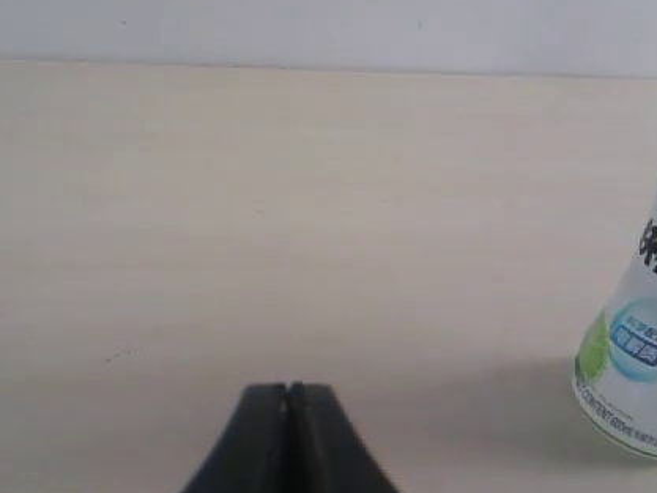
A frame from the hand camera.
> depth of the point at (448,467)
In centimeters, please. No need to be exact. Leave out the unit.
33
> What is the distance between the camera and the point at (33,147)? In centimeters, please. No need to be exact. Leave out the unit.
52
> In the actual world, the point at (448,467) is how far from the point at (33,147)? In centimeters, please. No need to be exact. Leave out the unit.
35
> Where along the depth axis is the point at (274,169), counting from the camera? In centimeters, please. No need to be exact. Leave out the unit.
53
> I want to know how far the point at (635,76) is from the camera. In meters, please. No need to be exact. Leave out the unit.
0.73
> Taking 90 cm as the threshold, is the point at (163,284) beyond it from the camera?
no
